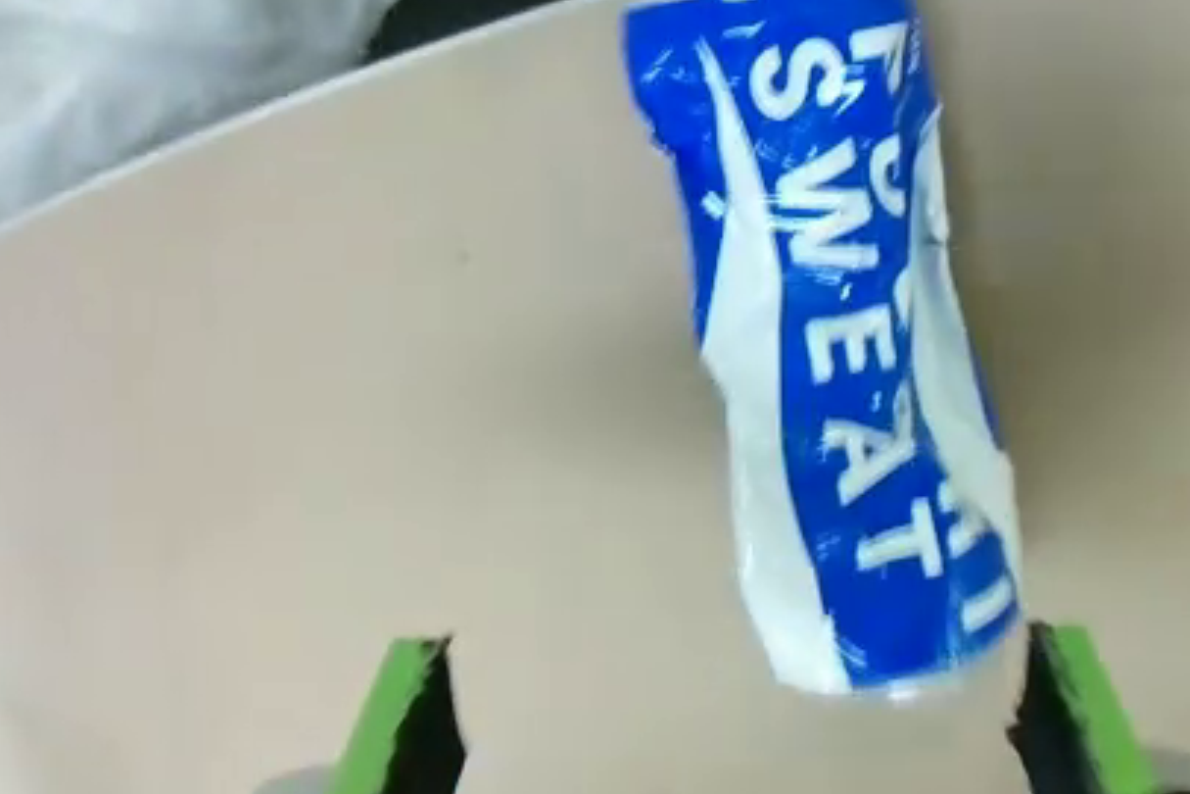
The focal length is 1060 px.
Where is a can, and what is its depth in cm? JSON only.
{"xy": [785, 89], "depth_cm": 16.6}
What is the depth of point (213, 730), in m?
0.319
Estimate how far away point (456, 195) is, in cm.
23.9
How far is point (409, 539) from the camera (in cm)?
26.9
